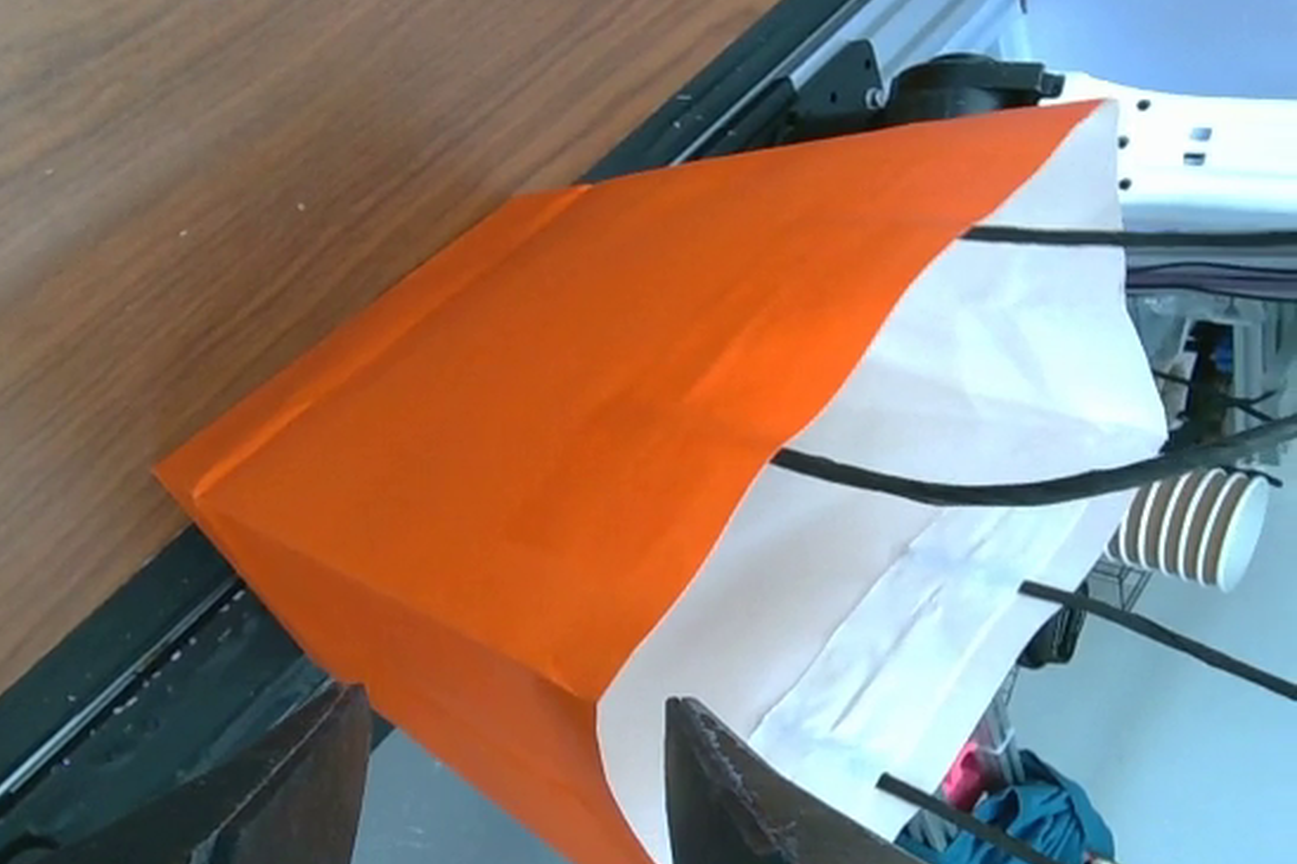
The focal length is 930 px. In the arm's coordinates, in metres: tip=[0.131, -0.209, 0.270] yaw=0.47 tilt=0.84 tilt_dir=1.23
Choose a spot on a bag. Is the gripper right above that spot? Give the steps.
Bag: at (505, 507)
Where the gripper would land: (77, 403)
Gap right in the picture ≈ 0.046 m
Gap up in the picture ≈ 0.000 m
Picture right, in the arm's axes = (cos(yaw), sin(yaw)) = (cos(0.47), sin(0.47)) = (0.892, 0.453)
Picture up, in the arm's axes = (-sin(yaw), cos(yaw)) = (-0.453, 0.892)
Move = gap right × picture right + gap up × picture up = 0.046 × (0.892, 0.453) + 0.000 × (-0.453, 0.892) = (0.041, 0.021) m
New position = tip + move = (0.131, -0.209) + (0.041, 0.021) = (0.172, -0.188) m
Distance to move = √(0.041² + 0.021²) = 0.046 m
Lined up (within 0.02 m)? 0.046 ≥ 0.02, so no
